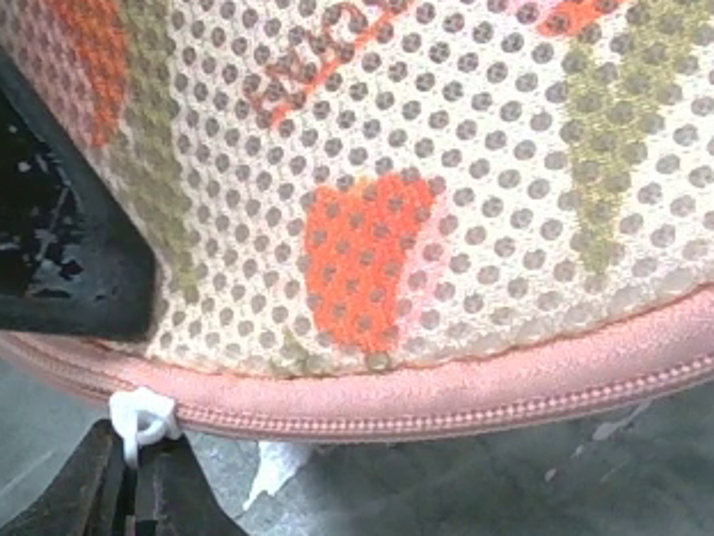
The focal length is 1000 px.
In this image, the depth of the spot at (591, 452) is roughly 16.0cm.
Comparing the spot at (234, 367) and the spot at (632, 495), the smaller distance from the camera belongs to the spot at (234, 367).
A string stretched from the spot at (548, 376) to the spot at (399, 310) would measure 1.8cm.
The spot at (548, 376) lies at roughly 11.4cm from the camera.
